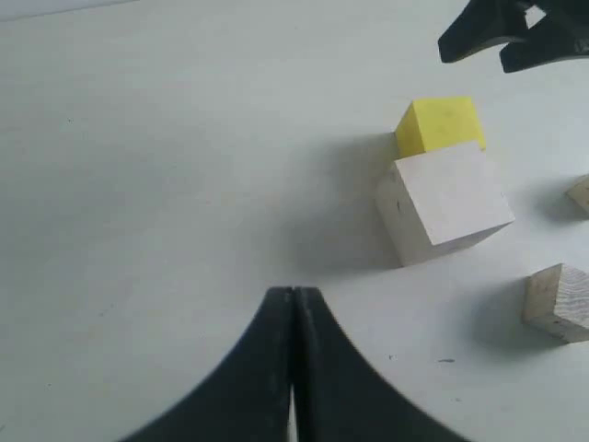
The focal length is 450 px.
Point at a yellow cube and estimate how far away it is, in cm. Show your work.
Position in the image: (434, 123)
Opposite edges: (397, 129), (479, 121)
Apparent span = sqrt((479 - 397)^2 + (129 - 121)^2) = 82 px
True span: about 7.9 cm
Distance from the camera = focal length * true span / apparent span = 450 * 7.9 / 82 = 43.4 cm
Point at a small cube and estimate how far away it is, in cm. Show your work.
Position in the image: (440, 200)
Opposite edges: (385, 223), (494, 177)
Apparent span = sqrt((494 - 385)^2 + (223 - 177)^2) = 118 px
True span: about 10.6 cm
Distance from the camera = focal length * true span / apparent span = 450 * 10.6 / 118 = 40.4 cm
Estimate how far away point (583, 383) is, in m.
0.415
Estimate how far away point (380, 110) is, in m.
0.512
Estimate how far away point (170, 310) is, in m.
0.410
